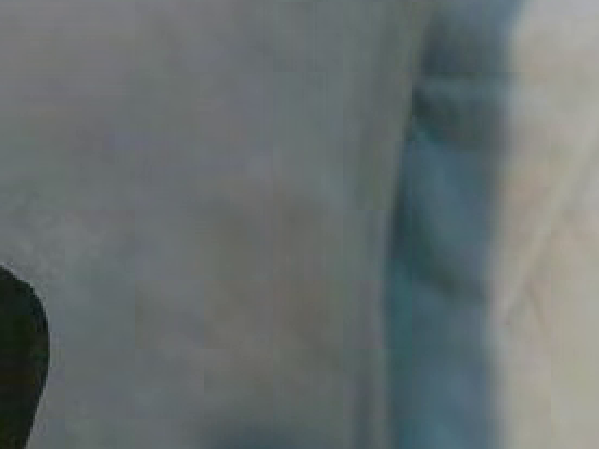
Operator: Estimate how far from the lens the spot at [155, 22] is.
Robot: Around 0.203 m.
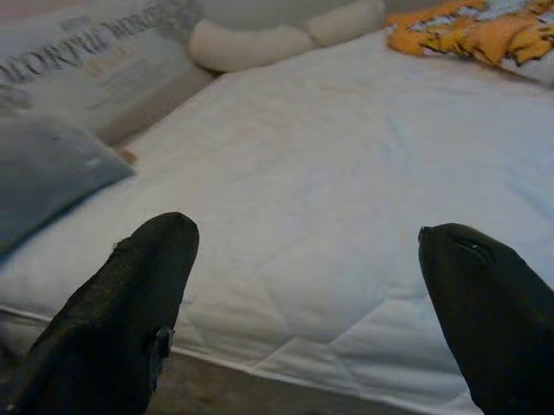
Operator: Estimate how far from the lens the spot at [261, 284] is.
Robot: Around 0.413 m.
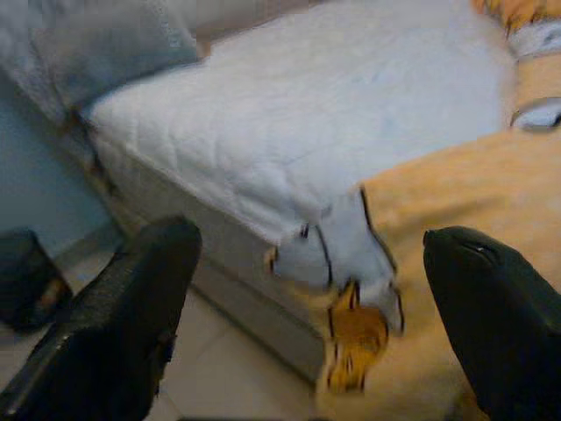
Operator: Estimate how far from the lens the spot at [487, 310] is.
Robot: Around 0.074 m.
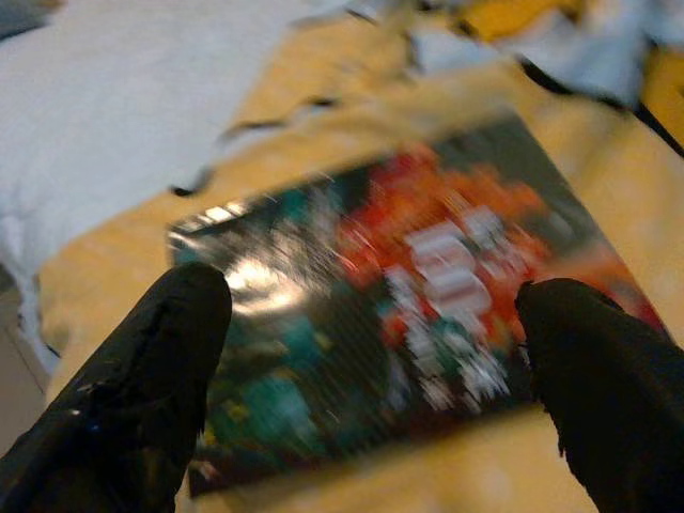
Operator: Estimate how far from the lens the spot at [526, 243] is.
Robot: Around 0.189 m.
